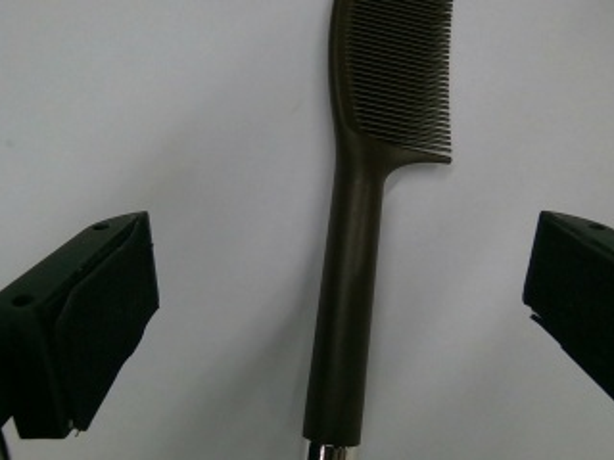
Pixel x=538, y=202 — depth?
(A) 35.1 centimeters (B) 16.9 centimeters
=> B
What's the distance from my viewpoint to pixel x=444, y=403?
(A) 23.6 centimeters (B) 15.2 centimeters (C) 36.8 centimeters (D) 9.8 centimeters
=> B
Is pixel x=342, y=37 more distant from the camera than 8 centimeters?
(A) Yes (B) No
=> A
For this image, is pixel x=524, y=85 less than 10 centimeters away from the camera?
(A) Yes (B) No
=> B
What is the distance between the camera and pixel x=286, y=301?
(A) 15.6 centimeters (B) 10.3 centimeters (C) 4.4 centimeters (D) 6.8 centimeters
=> A
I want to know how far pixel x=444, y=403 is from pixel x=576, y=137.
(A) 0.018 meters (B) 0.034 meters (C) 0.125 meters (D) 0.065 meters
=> C
